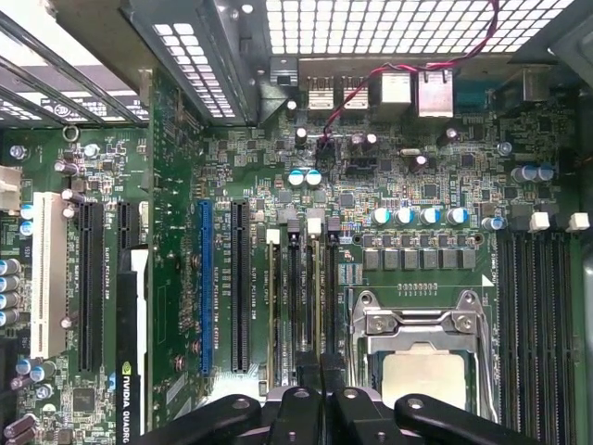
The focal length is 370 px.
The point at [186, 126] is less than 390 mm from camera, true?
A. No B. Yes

B. Yes

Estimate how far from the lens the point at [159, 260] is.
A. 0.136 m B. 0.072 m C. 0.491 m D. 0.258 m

A. 0.136 m

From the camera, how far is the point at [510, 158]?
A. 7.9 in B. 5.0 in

A. 7.9 in

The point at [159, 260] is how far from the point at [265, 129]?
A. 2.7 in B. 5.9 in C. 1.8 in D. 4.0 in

D. 4.0 in

